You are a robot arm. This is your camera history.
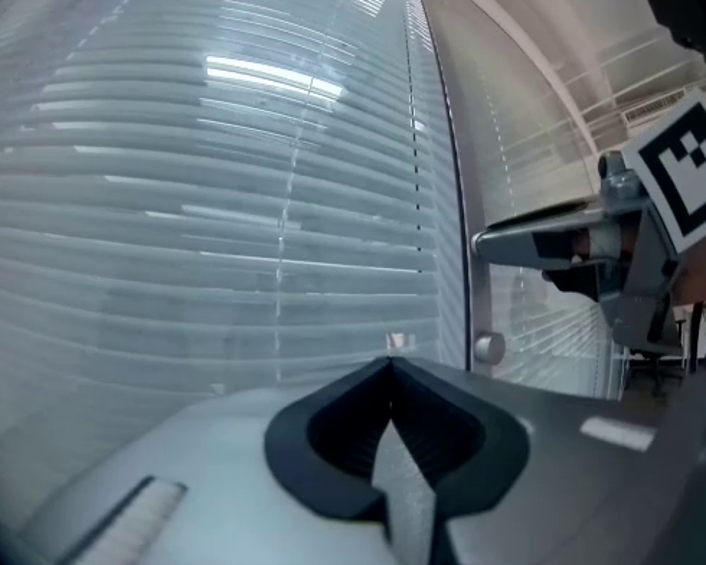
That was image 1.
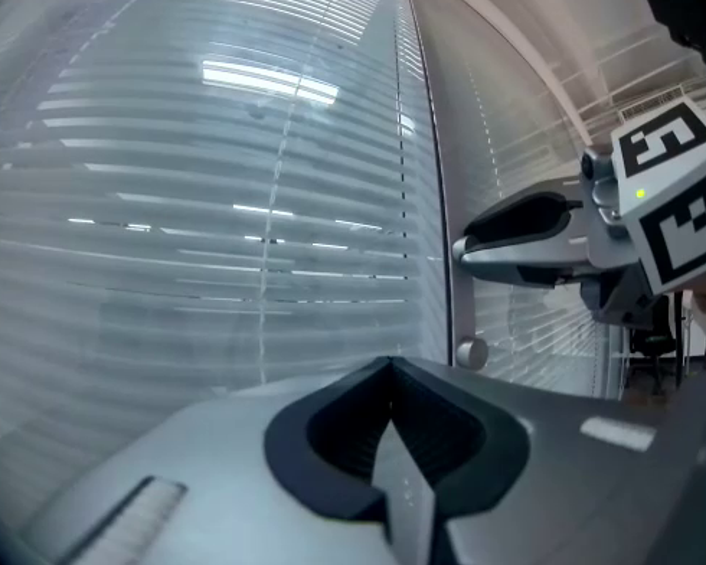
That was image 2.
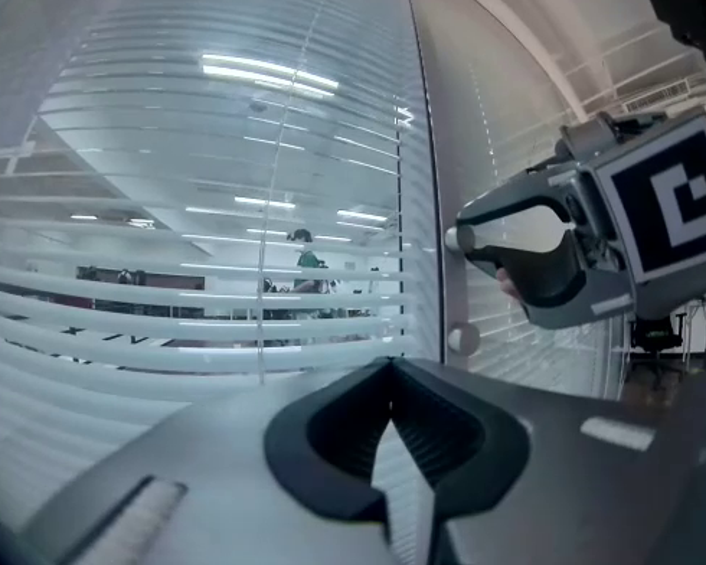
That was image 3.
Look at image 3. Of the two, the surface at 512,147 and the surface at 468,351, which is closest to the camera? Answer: the surface at 468,351
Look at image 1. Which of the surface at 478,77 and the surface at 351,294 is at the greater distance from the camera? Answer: the surface at 478,77
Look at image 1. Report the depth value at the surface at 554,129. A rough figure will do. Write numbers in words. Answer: three hundred eighty-eight millimetres
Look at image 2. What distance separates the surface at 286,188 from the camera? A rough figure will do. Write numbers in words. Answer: one hundred thirty-five millimetres
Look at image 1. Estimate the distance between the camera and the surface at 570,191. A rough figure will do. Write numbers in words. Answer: three hundred sixty-five millimetres
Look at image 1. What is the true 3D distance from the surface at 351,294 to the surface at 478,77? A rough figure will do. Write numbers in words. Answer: four hundred thirty-one millimetres
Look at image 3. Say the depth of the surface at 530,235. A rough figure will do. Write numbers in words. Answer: two hundred sixty-nine millimetres
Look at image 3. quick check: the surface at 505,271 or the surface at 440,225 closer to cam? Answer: the surface at 505,271
